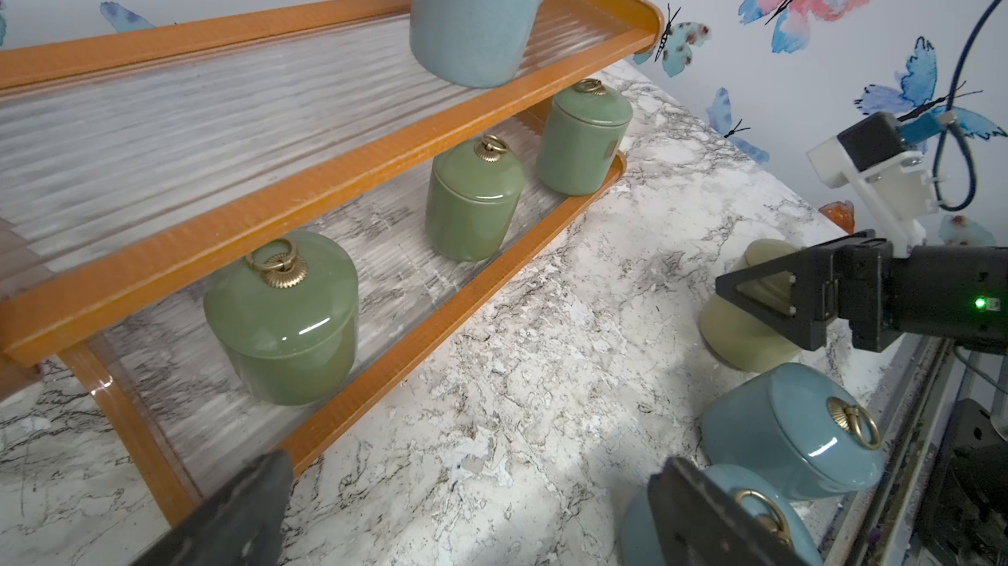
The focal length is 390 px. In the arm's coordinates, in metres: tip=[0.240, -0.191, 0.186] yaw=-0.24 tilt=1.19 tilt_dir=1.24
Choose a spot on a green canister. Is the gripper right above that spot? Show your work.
Green canister: pixel (280, 301)
Where the gripper would land: (404, 550)
Offset right in the picture ≈ -0.077 m
Offset up in the picture ≈ 0.082 m
Picture right, in the arm's axes = (cos(yaw), sin(yaw)) = (cos(-0.24), sin(-0.24)) = (0.971, -0.238)
Picture up, in the arm's axes = (-sin(yaw), cos(yaw)) = (0.238, 0.971)
Move = offset right × picture right + offset up × picture up = -0.077 × (0.971, -0.238) + 0.082 × (0.238, 0.971) = (-0.055, 0.098) m
New position = tip + move = (0.240, -0.191) + (-0.055, 0.098) = (0.185, -0.093) m
Distance to move = √((-0.055)² + 0.098²) = 0.112 m
Lined up (within 0.02 m)? 0.112 ≥ 0.02, so no
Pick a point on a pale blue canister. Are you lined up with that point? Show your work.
Pale blue canister: pixel (757, 497)
Where the gripper would land: (404, 550)
Offset right in the picture ≈ 0.174 m
Offset up in the picture ≈ 0.016 m
Picture right, in the arm's axes = (cos(yaw), sin(yaw)) = (cos(-0.24), sin(-0.24)) = (0.971, -0.238)
Picture up, in the arm's axes = (-sin(yaw), cos(yaw)) = (0.238, 0.971)
Move = offset right × picture right + offset up × picture up = 0.174 × (0.971, -0.238) + 0.016 × (0.238, 0.971) = (0.173, -0.026) m
New position = tip + move = (0.240, -0.191) + (0.173, -0.026) = (0.413, -0.217) m
Distance to move = √(0.173² + (-0.026)²) = 0.175 m
Lined up (within 0.02 m)? 0.175 ≥ 0.02, so no
